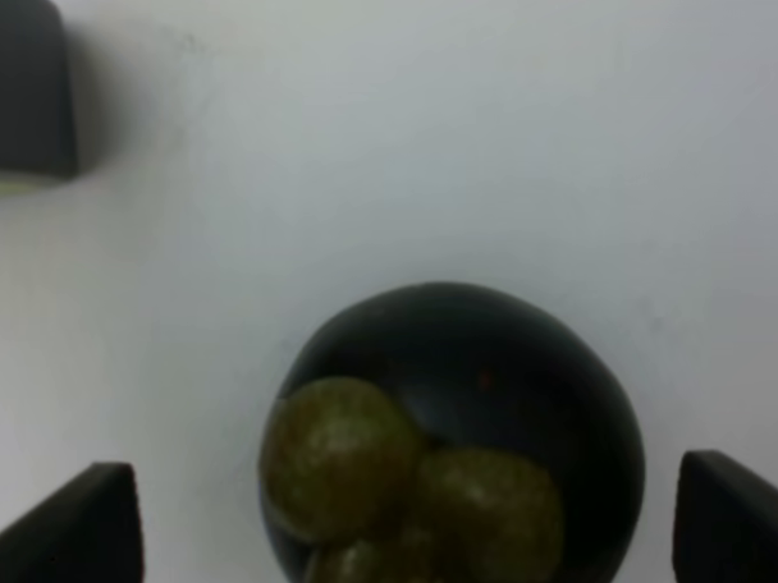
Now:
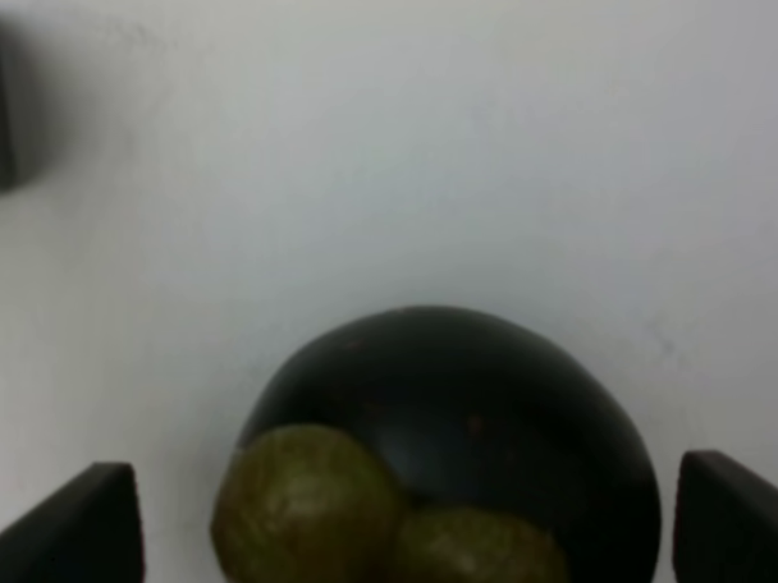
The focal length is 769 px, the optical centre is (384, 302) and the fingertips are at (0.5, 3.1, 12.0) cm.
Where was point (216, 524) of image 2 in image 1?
[264, 462]
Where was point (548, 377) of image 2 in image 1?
[545, 342]
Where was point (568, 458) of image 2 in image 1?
[562, 410]
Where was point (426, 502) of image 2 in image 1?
[441, 445]
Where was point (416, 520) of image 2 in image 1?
[433, 458]
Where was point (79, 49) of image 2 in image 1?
[136, 55]
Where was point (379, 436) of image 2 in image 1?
[401, 389]
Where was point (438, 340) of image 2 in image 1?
[449, 309]
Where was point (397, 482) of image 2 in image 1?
[417, 427]
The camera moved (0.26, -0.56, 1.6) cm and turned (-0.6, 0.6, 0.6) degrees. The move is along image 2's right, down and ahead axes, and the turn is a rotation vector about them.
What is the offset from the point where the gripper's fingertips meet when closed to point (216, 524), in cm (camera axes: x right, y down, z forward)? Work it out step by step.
In image 1: (264, 462)
Lens distortion: small
Without the rotation = (264, 462) rotated by (0.6, -0.6, -0.6) degrees = (258, 455)
Disparity in y = 455 − 524 = -69 px
Pixels from centre = 455 − 302 = 153 px
Depth = (focal length × move down − pixels from centre × move ahead) ÷ disparity = (769 × (-0.56) − 153 × 1.6) ÷ (-69) = (-430.64 − 244.8) ÷ (-69) = -675.44 ÷ (-69) = 9.8 cm
Right of the camera = (x − centre x) × depth ÷ focal length = (216 − 384) × 9.8 ÷ 769 = -2.1 cm
Down from the camera = (y − centre y) × depth ÷ focal length = (524 − 302) × 9.8 ÷ 769 = 2.8 cm
From the fingertips = (right, down, depth) − fingertips = (-2.1, 2.8, 9.8) − (0.5, 3.1, 12.0) = (-2.6, -0.3, -2.2) cm
Between the fingers? maybe
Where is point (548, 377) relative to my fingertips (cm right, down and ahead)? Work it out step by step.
In image 1: (545, 342)
Lens distortion: small
Without the rotation = (545, 342) rotated by (0.6, -0.6, -0.6) degrees = (537, 332)
Disparity in y = 332 − 377 = -45 px
Pixels from centre = 332 − 302 = 30 px
Depth = (focal length × move down − pixels from centre × move ahead) ÷ disparity = (769 × (-0.56) − 30 × 1.6) ÷ (-45) = (-430.64 − 48) ÷ (-45) = -478.64 ÷ (-45) = 10.6 cm
Right of the camera = (x − centre x) × depth ÷ focal length = (548 − 384) × 10.6 ÷ 769 = 2.3 cm
Down from the camera = (y − centre y) × depth ÷ focal length = (377 − 302) × 10.6 ÷ 769 = 1.0 cm
From the fingertips = (right, down, depth) − fingertips = (2.3, 1.0, 10.6) − (0.5, 3.1, 12.0) = (1.8, -2.1, -1.4) cm
Between the fingers? no
